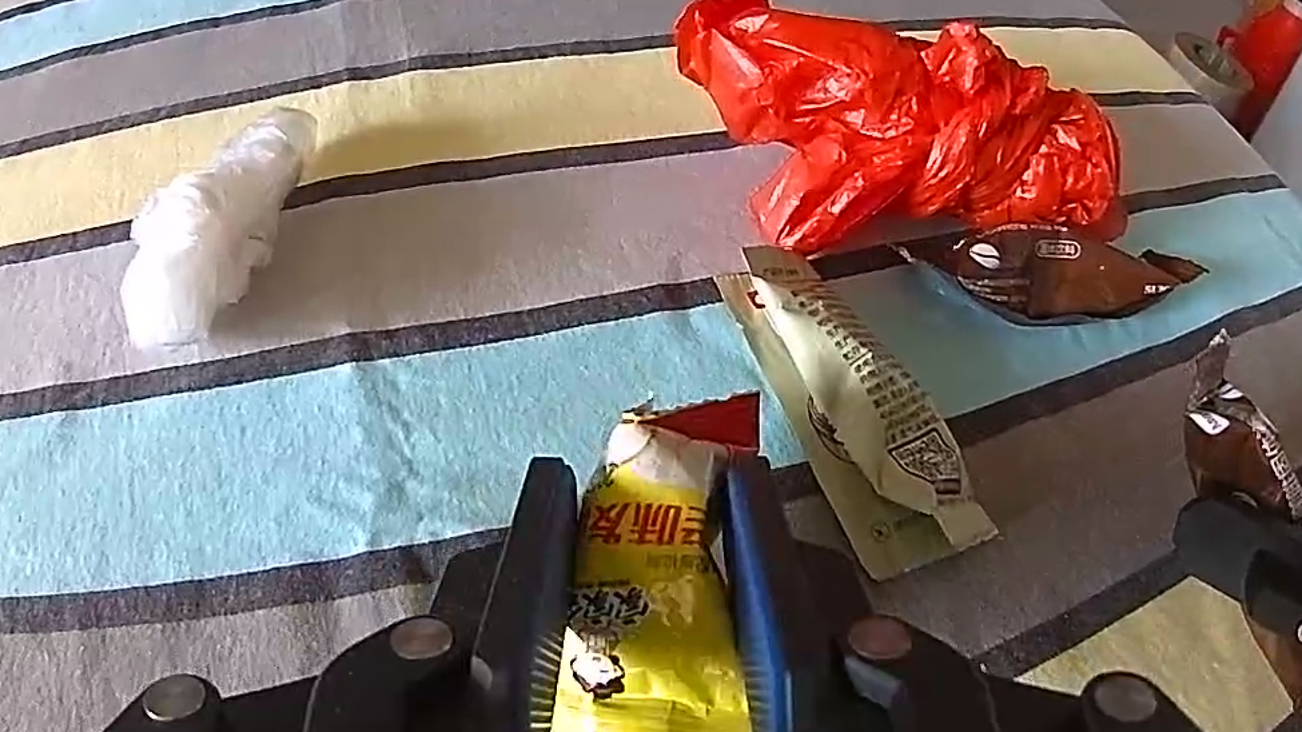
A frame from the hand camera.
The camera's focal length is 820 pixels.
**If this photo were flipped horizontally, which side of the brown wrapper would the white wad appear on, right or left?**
right

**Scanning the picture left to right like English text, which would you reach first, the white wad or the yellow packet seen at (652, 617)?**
the white wad

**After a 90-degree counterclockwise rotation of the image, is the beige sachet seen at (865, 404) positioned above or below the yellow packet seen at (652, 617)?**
above

